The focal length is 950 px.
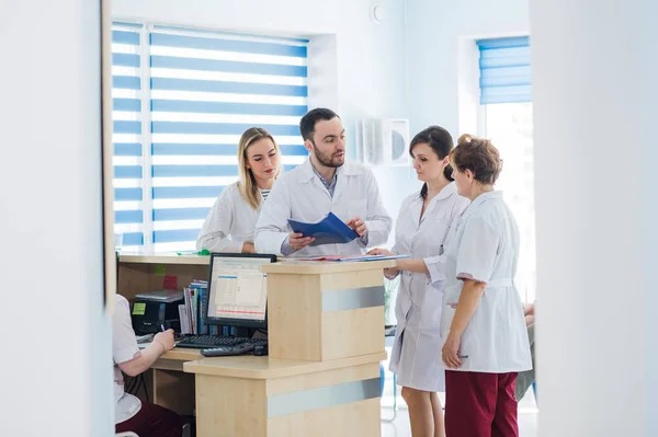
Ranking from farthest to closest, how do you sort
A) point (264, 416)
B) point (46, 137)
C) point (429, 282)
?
1. point (429, 282)
2. point (264, 416)
3. point (46, 137)

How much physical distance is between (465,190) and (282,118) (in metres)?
2.94

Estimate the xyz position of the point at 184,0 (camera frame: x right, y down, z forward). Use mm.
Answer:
(-871, -1318, 5719)

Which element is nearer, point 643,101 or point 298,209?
point 643,101

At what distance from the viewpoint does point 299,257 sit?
3861 mm

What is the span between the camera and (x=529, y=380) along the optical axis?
462 cm

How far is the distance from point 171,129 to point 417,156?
2169 millimetres

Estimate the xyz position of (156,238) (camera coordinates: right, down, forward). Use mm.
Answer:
(-1069, 122, 5859)

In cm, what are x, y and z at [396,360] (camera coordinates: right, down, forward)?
(30, 64, 423)

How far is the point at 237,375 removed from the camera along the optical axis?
332cm

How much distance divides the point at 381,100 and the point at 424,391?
299cm

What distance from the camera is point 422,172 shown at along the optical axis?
4.26 meters

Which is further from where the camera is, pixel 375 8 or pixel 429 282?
pixel 375 8

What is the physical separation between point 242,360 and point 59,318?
1.27 meters

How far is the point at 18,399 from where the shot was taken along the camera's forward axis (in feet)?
7.36

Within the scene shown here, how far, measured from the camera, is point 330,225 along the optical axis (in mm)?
3629

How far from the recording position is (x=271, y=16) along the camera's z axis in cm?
612

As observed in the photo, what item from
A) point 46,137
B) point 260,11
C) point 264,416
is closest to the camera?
point 46,137

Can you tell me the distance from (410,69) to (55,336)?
4916 mm

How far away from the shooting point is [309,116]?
4.21 m

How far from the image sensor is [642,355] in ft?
8.22

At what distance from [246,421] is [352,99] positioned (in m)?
3.57

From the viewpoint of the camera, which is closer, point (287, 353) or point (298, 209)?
point (287, 353)
